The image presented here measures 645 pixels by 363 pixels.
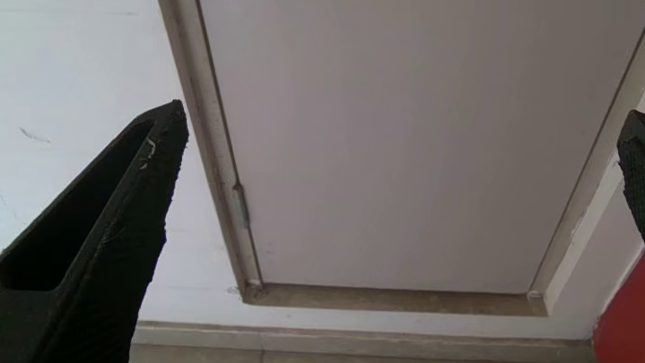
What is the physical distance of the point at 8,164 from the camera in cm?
85.6

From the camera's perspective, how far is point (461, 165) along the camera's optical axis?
2.706 ft

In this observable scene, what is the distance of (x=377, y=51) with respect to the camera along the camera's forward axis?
683 millimetres

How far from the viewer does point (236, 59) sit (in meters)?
0.712

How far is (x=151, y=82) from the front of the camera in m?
0.713

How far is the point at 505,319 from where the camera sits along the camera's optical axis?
109.4 centimetres

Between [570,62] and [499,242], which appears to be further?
[499,242]

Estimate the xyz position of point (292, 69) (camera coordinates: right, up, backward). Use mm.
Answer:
(-36, 140, -714)

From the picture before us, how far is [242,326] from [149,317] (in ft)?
0.603

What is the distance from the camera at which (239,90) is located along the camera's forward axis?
748 millimetres

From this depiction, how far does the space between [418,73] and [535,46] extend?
0.140 metres

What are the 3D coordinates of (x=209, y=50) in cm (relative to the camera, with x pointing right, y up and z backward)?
(-13.6, 16.0, -70.3)

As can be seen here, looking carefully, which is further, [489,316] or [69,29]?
[489,316]

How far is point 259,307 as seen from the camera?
1.122 meters

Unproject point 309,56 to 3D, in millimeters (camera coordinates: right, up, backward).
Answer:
(-16, 152, -697)

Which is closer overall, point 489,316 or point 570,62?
point 570,62

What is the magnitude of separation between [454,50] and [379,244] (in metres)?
0.416

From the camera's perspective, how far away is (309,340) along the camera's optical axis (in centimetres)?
119.2

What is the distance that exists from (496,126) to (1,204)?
2.487 feet

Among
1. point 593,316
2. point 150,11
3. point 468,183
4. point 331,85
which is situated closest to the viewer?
point 150,11

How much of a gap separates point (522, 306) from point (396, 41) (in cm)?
63.8

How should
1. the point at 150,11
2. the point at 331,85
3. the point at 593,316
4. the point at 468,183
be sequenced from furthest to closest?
the point at 593,316
the point at 468,183
the point at 331,85
the point at 150,11

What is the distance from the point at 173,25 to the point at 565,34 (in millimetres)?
446
